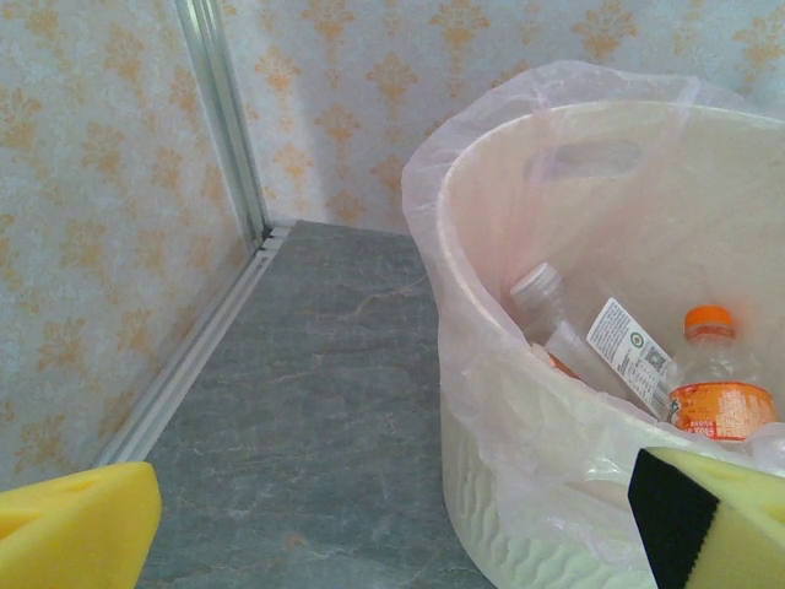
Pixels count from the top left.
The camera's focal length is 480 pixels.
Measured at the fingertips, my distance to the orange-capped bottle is 303 mm.
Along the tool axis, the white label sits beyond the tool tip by 243 mm.
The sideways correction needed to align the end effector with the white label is 168 mm right.
